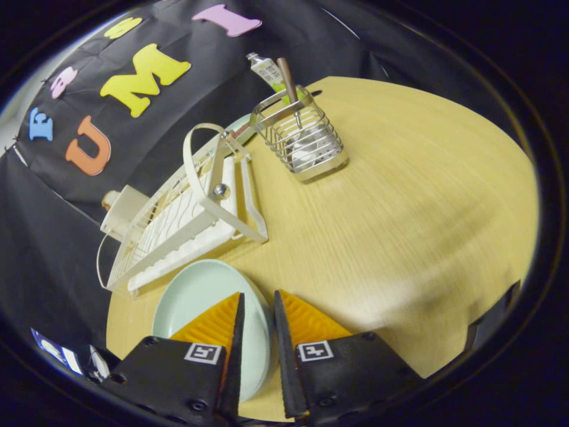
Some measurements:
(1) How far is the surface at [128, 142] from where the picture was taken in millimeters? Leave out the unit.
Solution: 567
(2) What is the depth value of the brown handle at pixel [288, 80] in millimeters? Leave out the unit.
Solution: 174
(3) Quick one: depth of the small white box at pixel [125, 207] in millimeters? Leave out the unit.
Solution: 490
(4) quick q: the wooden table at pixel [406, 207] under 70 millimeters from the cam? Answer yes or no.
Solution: no
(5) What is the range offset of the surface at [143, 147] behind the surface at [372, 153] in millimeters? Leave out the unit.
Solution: 420
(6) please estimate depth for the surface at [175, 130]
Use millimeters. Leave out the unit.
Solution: 609
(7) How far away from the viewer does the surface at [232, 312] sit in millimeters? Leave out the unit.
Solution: 104
